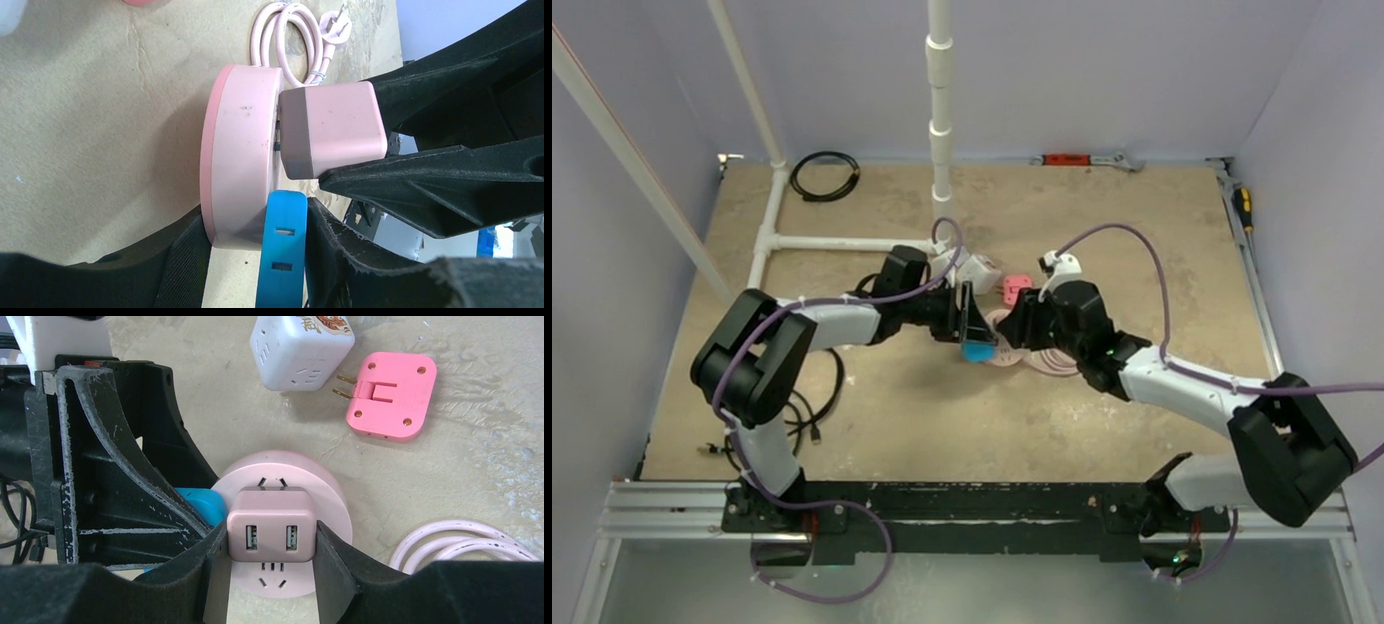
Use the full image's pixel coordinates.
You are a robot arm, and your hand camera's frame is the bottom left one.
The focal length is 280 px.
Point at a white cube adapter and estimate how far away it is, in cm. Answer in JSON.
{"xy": [302, 348], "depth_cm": 18.5}
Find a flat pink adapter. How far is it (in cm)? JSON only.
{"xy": [391, 393], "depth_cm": 20.6}
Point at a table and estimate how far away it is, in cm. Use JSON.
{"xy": [481, 463], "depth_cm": 19.0}
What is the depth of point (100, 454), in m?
0.126
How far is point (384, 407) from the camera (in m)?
0.206
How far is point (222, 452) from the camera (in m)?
0.276
